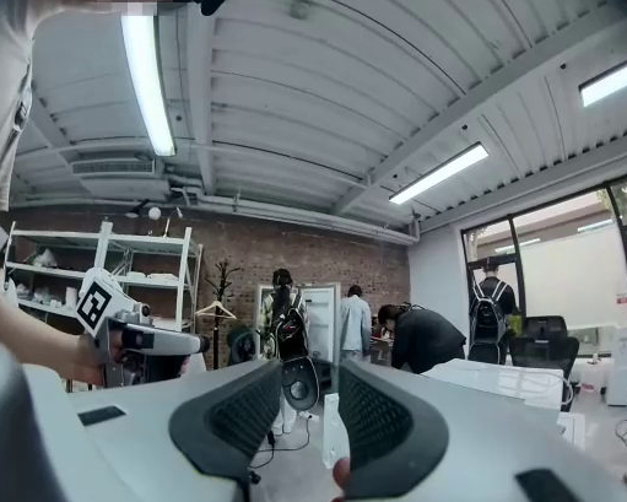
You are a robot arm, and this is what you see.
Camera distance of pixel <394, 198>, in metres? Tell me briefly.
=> Close to 2.21m.
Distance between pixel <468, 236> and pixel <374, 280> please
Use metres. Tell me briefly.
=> Somewhere around 2.03m.
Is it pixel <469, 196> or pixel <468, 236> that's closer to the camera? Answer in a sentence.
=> Pretty sure it's pixel <469, 196>.
